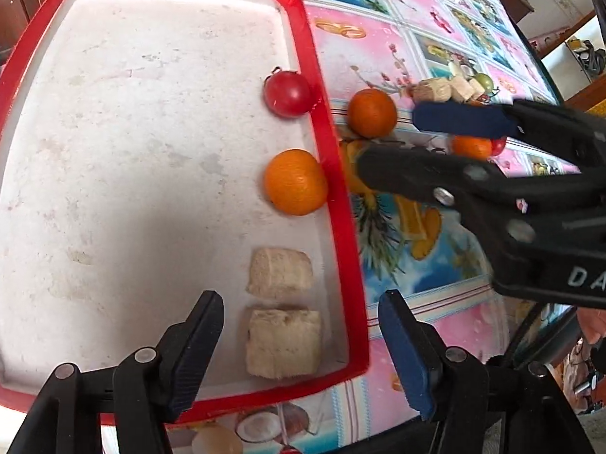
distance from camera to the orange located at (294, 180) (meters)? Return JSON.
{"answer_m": 0.145}

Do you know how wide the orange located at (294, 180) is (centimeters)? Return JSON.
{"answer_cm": 3.1}

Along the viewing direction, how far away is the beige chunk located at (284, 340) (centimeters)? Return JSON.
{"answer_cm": 11.8}

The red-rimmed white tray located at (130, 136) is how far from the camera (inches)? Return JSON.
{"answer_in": 5.7}

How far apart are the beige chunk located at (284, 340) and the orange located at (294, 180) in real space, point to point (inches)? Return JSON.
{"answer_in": 2.9}

